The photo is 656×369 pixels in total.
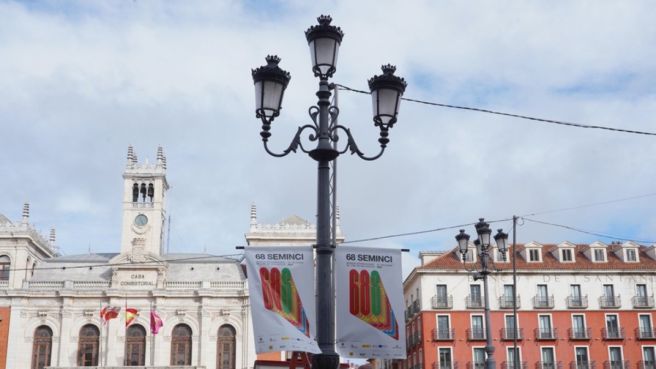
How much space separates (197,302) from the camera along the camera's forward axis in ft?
180

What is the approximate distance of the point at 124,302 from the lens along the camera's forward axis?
179 ft

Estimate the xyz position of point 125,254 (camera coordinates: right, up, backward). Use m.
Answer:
(-14.52, -5.02, -56.25)

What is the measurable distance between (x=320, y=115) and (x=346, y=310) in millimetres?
2718

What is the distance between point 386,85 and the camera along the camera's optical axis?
11.0 meters

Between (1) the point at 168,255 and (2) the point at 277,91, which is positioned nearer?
(2) the point at 277,91

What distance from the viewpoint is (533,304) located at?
4997 centimetres

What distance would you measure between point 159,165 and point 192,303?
11.8m

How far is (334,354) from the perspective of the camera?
9.93m

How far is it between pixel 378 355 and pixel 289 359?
4.60 metres

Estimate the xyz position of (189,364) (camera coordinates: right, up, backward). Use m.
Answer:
(-9.47, -12.29, -53.59)

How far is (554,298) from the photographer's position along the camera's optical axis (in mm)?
50062

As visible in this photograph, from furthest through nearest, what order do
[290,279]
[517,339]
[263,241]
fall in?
[263,241] → [517,339] → [290,279]

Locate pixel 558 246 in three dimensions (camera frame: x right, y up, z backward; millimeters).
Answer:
(15430, -4137, -52531)

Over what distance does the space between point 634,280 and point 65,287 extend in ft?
126

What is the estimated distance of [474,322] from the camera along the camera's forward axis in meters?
49.6

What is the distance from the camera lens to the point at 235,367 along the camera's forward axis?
175 ft

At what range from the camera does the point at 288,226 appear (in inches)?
2299

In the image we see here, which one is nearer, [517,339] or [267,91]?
[267,91]

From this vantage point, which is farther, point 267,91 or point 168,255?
point 168,255

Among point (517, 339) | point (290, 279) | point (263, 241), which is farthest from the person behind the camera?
point (263, 241)

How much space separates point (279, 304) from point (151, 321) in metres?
42.9

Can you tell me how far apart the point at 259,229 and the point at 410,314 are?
12830 mm
